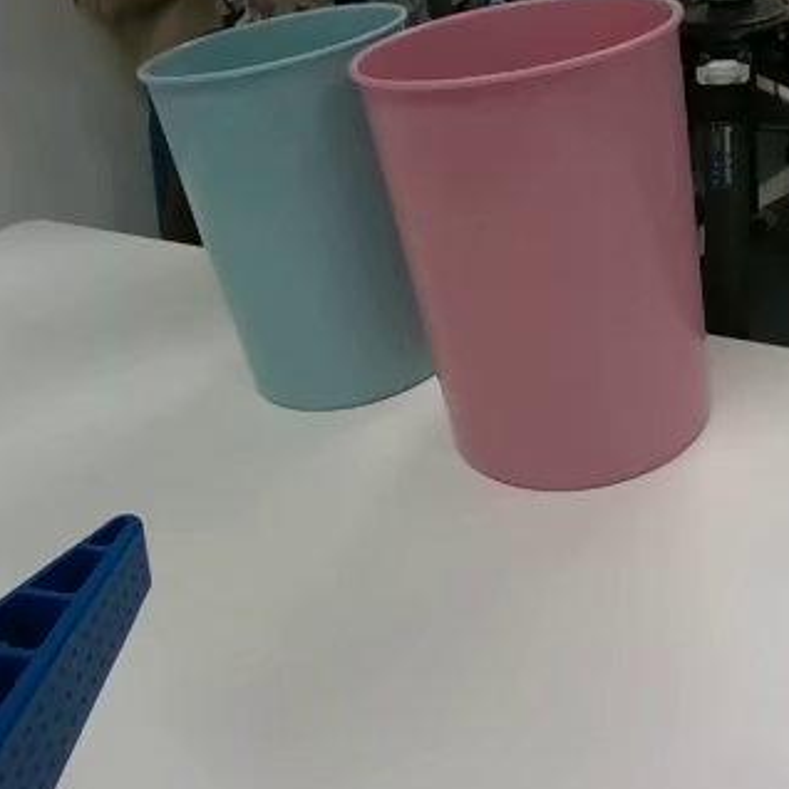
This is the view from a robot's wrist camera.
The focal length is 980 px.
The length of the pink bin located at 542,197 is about 26.0 cm.
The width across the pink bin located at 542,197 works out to 13.7 cm.
